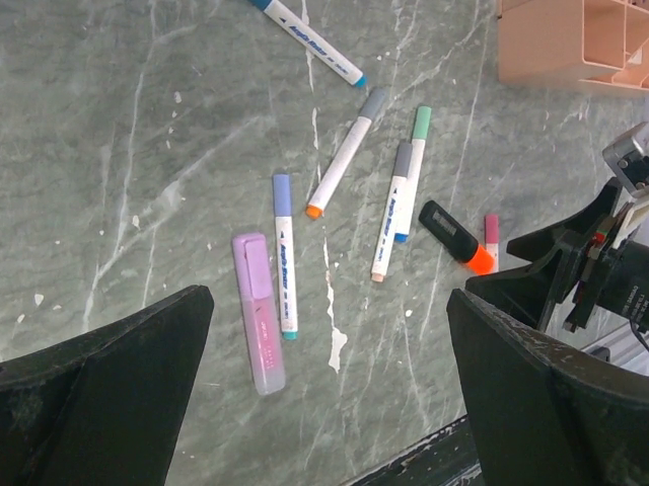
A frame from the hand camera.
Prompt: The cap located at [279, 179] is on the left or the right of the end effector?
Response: left

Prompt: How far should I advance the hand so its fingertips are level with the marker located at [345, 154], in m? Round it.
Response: approximately 0.19 metres

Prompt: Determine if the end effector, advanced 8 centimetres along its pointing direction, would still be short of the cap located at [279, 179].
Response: yes

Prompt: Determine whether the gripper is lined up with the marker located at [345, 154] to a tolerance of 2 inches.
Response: no

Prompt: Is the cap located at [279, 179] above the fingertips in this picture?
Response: yes

